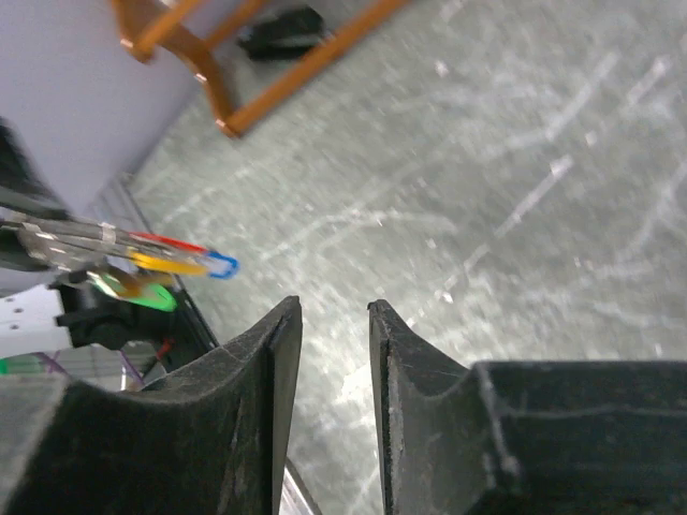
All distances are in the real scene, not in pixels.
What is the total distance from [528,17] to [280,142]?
32.5 centimetres

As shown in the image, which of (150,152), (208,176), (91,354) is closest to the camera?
(208,176)

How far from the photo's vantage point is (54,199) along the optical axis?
0.632 ft

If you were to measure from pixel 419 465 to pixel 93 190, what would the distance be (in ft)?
2.690

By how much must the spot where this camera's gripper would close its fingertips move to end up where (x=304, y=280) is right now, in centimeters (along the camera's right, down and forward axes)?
(-5.4, 1.5, 36.0)

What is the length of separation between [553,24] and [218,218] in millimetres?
467

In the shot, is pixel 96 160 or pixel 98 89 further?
pixel 96 160

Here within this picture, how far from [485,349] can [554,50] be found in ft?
1.012

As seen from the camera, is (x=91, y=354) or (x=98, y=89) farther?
(x=91, y=354)

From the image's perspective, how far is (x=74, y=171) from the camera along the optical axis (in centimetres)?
68.2

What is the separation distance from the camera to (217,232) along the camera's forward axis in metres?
0.590

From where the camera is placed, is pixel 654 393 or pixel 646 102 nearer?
pixel 654 393

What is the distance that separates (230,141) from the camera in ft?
2.011

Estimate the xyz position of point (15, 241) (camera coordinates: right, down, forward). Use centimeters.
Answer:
(-15.6, -0.6, 19.4)

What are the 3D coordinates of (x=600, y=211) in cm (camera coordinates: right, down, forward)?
(22.5, -3.9, 37.9)

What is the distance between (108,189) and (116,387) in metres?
0.332

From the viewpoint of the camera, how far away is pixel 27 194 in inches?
7.19

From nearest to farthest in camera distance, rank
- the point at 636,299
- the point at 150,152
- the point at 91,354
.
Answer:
the point at 636,299, the point at 91,354, the point at 150,152

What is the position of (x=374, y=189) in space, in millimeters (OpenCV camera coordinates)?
(26, -75, 490)

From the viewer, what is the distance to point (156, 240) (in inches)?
8.44

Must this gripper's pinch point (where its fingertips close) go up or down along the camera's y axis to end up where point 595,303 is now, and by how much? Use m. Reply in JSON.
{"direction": "down", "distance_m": 0.026}

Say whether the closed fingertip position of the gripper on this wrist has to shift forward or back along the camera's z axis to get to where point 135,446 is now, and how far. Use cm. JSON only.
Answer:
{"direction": "back", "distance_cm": 11.1}

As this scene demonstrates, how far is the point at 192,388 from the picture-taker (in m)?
0.073

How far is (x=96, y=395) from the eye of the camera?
0.110 feet

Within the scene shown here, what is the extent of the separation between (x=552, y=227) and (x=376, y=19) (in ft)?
1.076

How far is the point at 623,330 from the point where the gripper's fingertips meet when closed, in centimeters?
31.4

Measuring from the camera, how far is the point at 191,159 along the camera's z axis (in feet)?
2.116
